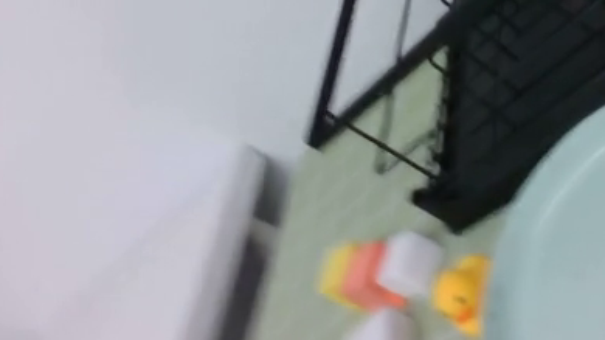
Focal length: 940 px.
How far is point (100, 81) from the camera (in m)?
1.011
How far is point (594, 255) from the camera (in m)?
0.502
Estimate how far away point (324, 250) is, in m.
0.776
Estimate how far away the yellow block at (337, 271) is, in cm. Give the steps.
True size ≈ 3.9 cm
Opposite edges: (337, 301), (338, 247)
Size in the image = √((338 - 337)² + (301 - 247)²) = 54 px
Depth = focal length × true size / size in the image = 940 × 3.9 / 54 = 67.9 cm
